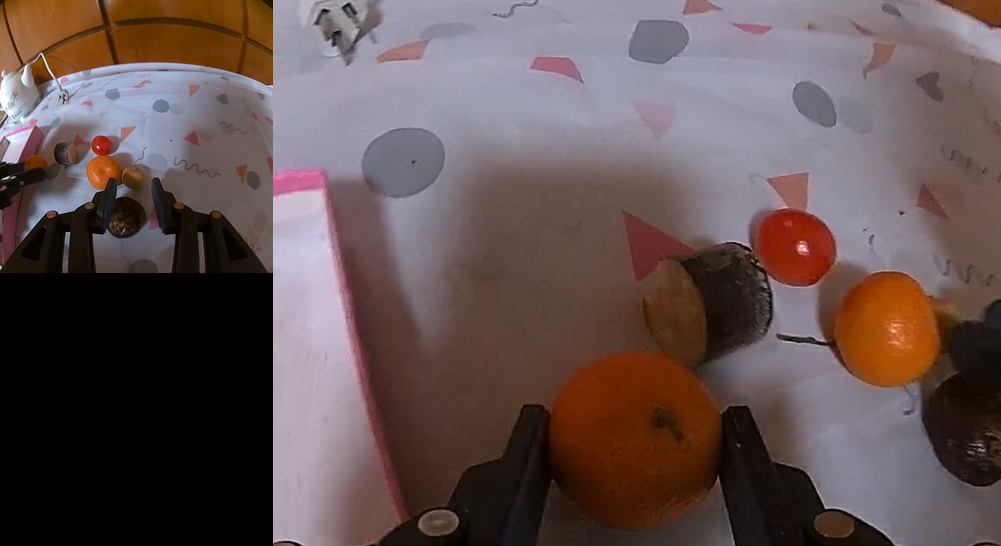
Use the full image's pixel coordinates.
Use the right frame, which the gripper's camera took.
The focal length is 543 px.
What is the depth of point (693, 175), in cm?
21.5
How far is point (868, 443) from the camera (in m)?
0.165
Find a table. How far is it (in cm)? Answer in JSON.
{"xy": [548, 155], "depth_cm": 19.5}
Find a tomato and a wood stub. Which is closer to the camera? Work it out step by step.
Tomato: at (797, 246), depth ~ 18.5 cm
Wood stub: at (709, 300), depth ~ 14.3 cm
Compare the depths: 14.3 < 18.5
Answer: wood stub
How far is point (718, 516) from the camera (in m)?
0.137
